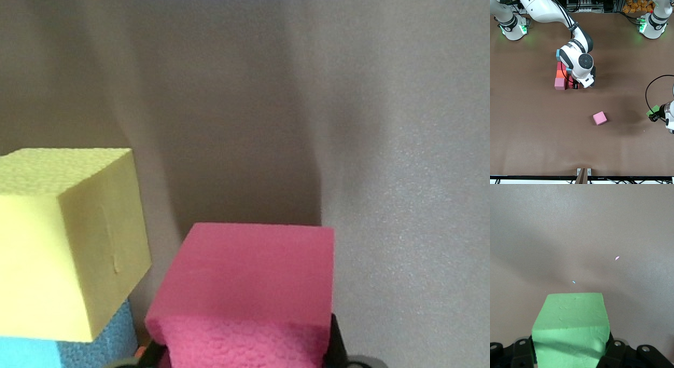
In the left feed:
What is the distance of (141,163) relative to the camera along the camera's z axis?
20.7 centimetres

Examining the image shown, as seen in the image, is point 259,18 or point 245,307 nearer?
point 245,307

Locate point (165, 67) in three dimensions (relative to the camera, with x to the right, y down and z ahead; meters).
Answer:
(-0.035, -0.052, 0.189)

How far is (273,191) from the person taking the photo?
198 millimetres

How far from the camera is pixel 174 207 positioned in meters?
0.212

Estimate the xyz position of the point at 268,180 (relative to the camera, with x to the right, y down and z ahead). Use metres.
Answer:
(0.011, -0.002, 0.196)

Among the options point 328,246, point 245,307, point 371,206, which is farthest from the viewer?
point 371,206

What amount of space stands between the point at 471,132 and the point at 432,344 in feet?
0.369

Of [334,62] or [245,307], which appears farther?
[334,62]

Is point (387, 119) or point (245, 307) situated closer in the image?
point (245, 307)

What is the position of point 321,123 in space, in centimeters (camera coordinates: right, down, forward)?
(3.4, -2.7, 18.3)

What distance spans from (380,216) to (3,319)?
0.165 metres

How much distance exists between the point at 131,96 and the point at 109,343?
0.122 metres

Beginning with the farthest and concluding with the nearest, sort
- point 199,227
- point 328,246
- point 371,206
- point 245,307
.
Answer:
point 371,206
point 199,227
point 328,246
point 245,307

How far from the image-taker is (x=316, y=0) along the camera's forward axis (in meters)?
0.166

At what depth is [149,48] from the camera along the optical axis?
0.614ft

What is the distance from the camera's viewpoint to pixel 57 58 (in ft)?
0.648

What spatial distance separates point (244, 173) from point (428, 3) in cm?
10.6

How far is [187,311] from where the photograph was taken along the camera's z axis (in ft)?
0.415

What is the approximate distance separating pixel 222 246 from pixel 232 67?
0.079 m

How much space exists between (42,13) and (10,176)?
0.075m

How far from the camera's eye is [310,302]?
0.411ft

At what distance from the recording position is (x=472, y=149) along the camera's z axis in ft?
0.567
